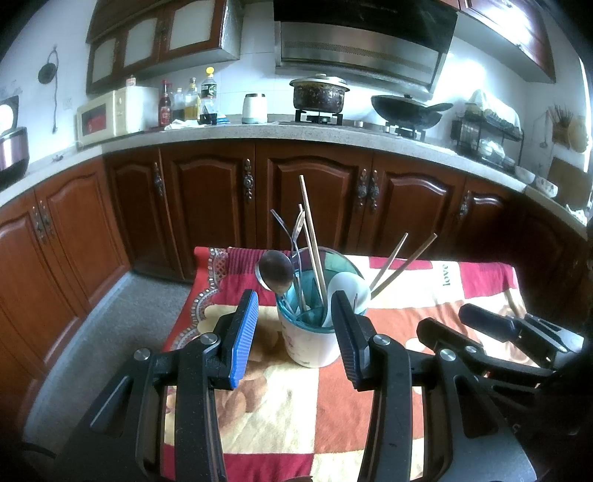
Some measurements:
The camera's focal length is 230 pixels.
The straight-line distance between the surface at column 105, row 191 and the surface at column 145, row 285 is 0.568 m.
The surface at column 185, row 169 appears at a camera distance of 0.779 m.
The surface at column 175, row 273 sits 1.065 m from the camera.
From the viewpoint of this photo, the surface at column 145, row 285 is 1.094 m away.
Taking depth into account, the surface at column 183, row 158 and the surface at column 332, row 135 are 0.549 m apart.
